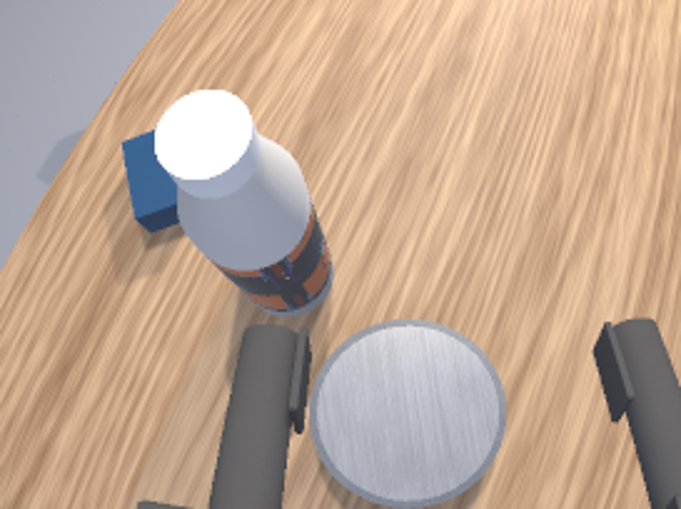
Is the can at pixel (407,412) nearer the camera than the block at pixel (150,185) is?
yes
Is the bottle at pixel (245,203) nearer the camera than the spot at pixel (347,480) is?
yes
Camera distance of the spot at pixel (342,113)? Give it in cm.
32.1 cm
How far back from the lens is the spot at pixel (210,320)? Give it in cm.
29.1 cm
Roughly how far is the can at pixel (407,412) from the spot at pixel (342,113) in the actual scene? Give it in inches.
6.9 in
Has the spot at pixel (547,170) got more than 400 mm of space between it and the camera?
no
